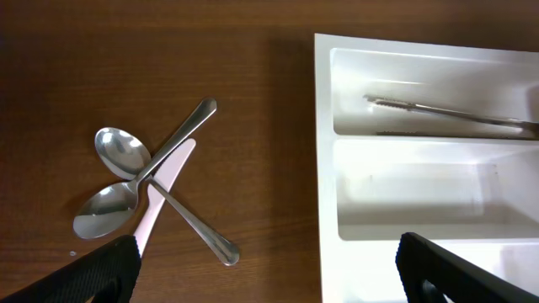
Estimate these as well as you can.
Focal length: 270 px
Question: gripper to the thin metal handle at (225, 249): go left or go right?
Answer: Left.

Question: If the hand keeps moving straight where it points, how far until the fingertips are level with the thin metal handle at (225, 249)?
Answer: 13.9 centimetres.

